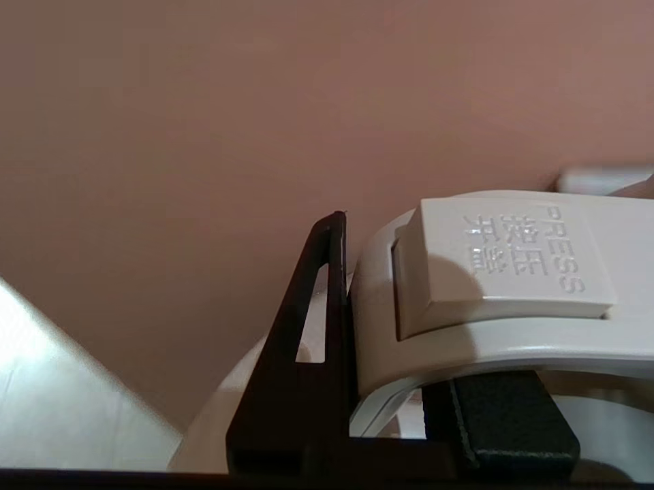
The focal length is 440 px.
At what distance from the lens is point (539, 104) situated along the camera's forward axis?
349 millimetres

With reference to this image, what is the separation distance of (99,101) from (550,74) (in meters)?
0.330

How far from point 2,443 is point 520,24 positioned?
146.3 centimetres

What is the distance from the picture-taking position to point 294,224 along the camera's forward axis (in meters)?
0.434

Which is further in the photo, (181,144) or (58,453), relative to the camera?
(58,453)

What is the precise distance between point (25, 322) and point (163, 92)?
1.399m

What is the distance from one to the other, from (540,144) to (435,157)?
0.092m

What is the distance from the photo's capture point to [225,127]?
13.60 inches

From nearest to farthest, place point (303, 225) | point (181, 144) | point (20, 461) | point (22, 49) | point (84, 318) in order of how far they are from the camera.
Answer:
1. point (22, 49)
2. point (181, 144)
3. point (303, 225)
4. point (84, 318)
5. point (20, 461)

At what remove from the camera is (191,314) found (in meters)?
0.535

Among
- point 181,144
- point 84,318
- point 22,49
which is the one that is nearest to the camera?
point 22,49

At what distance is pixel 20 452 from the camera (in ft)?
3.778

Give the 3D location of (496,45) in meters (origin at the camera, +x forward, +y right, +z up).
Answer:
(0.310, 0.119, 0.140)

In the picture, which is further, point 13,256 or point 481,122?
point 13,256

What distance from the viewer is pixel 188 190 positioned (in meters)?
0.391

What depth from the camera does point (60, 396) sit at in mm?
1245

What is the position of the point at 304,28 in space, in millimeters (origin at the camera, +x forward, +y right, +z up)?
(292, -15, 141)

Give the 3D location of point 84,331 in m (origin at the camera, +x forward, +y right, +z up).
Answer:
(0.548, -0.294, -0.105)

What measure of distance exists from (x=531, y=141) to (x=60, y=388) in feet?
4.471

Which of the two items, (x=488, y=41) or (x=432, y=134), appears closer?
(x=488, y=41)

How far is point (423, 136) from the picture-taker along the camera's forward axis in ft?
1.198

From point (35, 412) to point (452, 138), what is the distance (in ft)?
4.417

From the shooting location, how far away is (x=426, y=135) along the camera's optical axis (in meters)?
0.364
